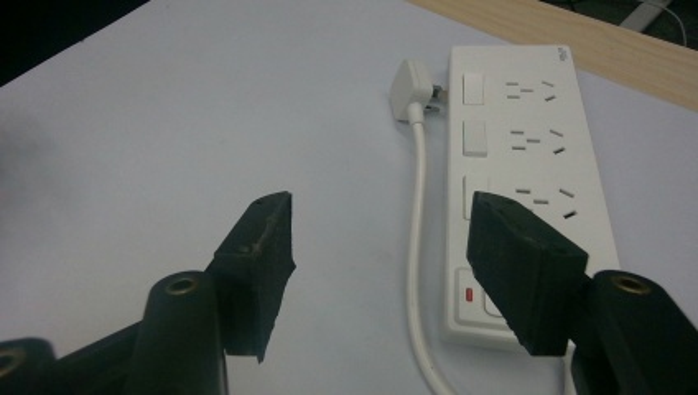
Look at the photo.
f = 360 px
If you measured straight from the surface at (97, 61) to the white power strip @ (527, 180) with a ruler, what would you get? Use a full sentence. The Euclidean distance from the surface at (97, 61) to the white power strip @ (527, 180) measures 41.8cm.
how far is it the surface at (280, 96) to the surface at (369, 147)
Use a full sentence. The segment joining the surface at (280, 96) and the surface at (369, 147) has a length of 9.8cm.
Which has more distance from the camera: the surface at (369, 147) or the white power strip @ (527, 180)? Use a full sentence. Seen from the camera, of the white power strip @ (527, 180) and the surface at (369, 147) the further one is the surface at (369, 147).
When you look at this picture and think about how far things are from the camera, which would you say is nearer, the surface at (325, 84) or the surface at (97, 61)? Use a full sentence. Comparing the surface at (325, 84) with the surface at (97, 61), the nearer to the camera is the surface at (325, 84).
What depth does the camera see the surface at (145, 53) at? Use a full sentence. By my estimate, the surface at (145, 53) is 36.4cm from the camera.
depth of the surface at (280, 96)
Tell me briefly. The surface at (280, 96) is at a depth of 30.7cm.
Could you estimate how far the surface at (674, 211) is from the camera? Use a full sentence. The picture puts the surface at (674, 211) at a depth of 21.2cm.
